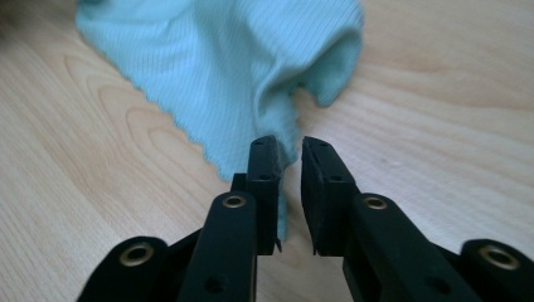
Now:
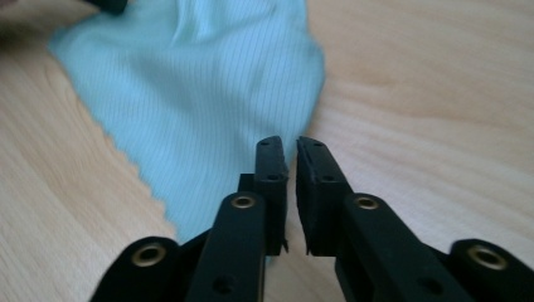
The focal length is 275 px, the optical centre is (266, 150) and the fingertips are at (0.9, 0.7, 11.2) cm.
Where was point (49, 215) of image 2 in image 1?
[76, 214]
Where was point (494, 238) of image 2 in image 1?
out of view
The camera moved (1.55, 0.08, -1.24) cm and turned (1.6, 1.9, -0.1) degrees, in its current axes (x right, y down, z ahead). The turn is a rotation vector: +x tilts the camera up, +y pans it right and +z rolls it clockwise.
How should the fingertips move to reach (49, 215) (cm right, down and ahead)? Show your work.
Match in image 1: (76, 214)
Lens distortion: small
Corrected for the turn = (76, 214) rotated by (-1.6, -1.9, 0.1) degrees = (61, 223)
Disparity in x = 61 - 49 = 12 px
Pixels from centre = 61 - 266 = -205 px
Depth = (focal length * move right - pixels from centre * move ahead) / disparity = (275 * 1.55 - (-205) * (-1.24)) / 12 = (426.25 - 254.2) / 12 = 172.05 / 12 = 14.3 cm
Right of the camera = (x - centre x) * depth / focal length = (49 - 266) * 14.3 / 275 = -11.3 cm
Down from the camera = (y - centre y) * depth / focal length = (215 - 150) * 14.3 / 275 = 3.4 cm
Offset = (right, down, depth) - fingertips = (-11.3, 3.4, 14.3) - (0.9, 0.7, 11.2) = (-12.2, 2.7, 3.1) cm
Would closing now pinch that exact spot? no
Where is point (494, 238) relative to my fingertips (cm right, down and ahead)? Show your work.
Match in image 1: out of view, so can't triangulate
Depth ~ 12.0 cm
Right of the camera ~ 10.1 cm
Down from the camera ~ 3.9 cm
Offset = (right, down, depth) - fingertips = (10.1, 3.9, 12.0) - (0.9, 0.7, 11.2) = (9.2, 3.2, 0.8) cm
Would closing now pinch that exact spot? no
